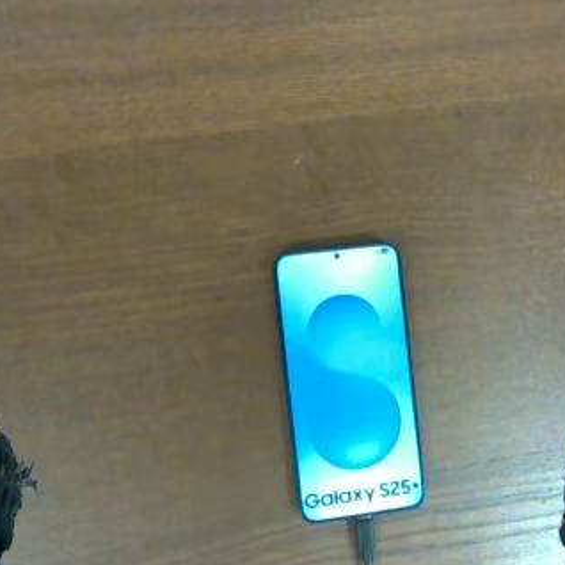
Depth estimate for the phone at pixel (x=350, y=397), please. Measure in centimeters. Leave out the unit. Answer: 33.8
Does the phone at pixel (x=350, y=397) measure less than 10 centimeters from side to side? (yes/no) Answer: Yes.
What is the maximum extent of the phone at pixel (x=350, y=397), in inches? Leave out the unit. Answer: 6.2
